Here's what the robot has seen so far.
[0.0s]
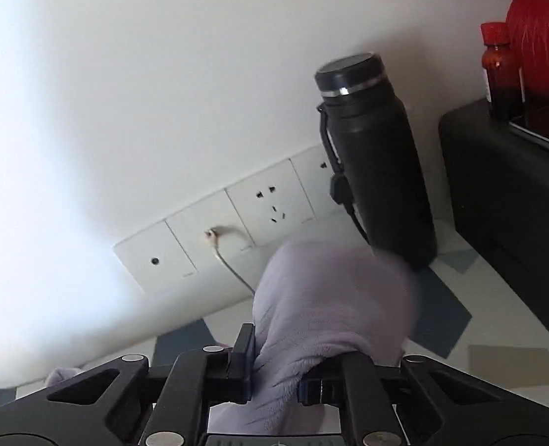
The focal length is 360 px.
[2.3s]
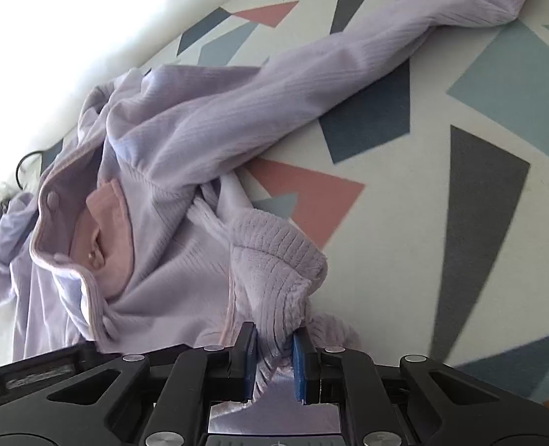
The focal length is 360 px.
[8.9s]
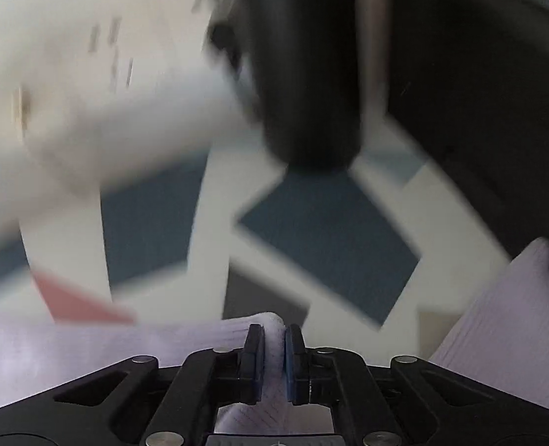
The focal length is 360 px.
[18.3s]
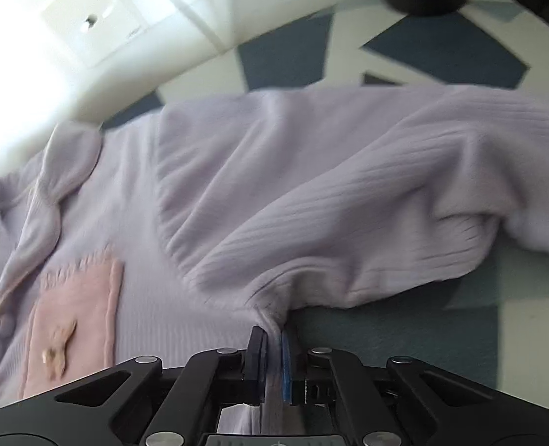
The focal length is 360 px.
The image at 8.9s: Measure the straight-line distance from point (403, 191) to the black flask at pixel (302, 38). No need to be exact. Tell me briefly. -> Roughly 13 cm in a straight line.
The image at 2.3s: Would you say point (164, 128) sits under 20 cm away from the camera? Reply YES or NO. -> NO
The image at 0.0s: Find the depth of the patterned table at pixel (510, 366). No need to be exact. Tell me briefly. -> About 26 cm.
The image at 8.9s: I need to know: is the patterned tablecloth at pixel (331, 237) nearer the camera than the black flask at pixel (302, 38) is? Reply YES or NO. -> NO
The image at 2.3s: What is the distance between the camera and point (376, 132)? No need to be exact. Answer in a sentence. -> That's 25 cm.
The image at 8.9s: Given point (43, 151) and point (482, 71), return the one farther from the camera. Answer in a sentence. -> That would be point (43, 151).
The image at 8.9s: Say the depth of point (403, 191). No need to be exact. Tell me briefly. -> 26 cm or so.
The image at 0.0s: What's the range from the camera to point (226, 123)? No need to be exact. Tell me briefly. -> Roughly 42 cm from the viewpoint.
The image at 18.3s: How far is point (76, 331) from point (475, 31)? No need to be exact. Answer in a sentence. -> I get 38 cm.
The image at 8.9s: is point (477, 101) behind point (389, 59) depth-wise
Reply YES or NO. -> NO
